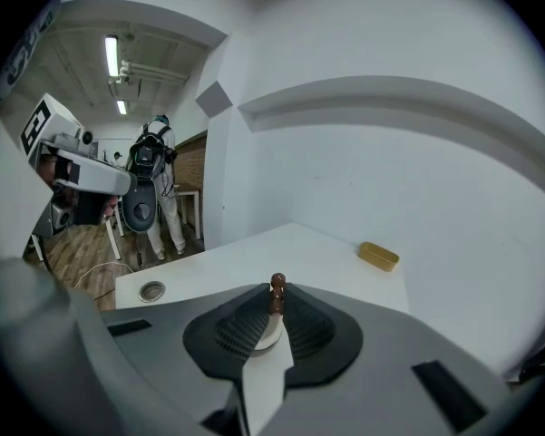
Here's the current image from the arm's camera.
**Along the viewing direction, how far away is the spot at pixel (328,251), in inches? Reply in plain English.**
The distance from the camera to the spot at pixel (328,251) is 21.6 in.

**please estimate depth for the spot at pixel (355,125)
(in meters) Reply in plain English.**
The spot at pixel (355,125) has a depth from the camera of 0.531 m.

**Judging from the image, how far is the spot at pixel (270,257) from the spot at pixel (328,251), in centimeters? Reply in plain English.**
In the real scene, the spot at pixel (270,257) and the spot at pixel (328,251) are separated by 25.8 cm, point to point.

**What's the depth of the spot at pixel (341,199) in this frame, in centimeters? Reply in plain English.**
In this image, the depth of the spot at pixel (341,199) is roughly 64.6 cm.

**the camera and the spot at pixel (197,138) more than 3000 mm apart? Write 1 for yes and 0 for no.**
0

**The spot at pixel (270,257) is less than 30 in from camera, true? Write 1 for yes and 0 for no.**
1

